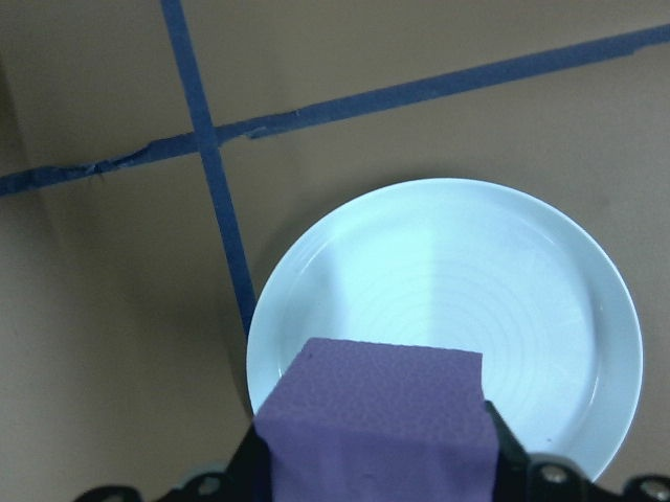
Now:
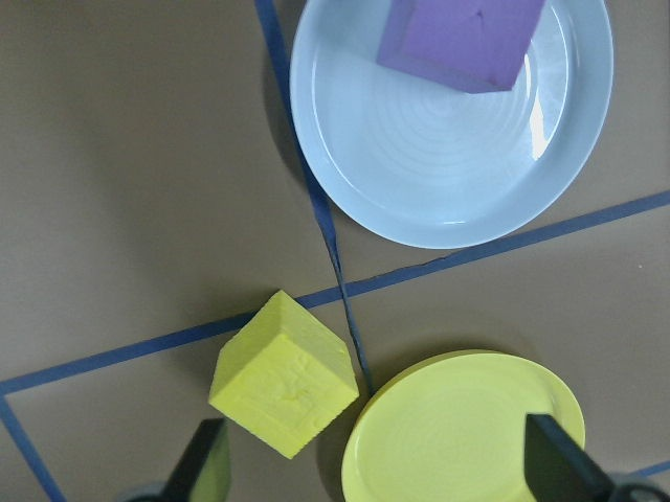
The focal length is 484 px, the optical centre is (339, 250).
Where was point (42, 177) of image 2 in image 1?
out of view
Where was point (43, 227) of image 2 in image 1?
out of view
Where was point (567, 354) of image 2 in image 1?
out of view
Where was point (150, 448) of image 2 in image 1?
out of view
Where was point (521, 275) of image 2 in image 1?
out of view
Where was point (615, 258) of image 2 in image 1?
out of view
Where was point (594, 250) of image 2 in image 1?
out of view
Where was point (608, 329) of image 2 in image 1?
out of view
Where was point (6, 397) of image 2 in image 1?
out of view
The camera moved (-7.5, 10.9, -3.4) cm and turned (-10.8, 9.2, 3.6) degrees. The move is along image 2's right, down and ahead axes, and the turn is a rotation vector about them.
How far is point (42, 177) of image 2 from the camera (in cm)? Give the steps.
Match in image 1: out of view, so can't triangulate
Estimated depth: about 28.6 cm
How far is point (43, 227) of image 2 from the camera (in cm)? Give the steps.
Match in image 1: out of view, so can't triangulate
Estimated depth: about 29.5 cm
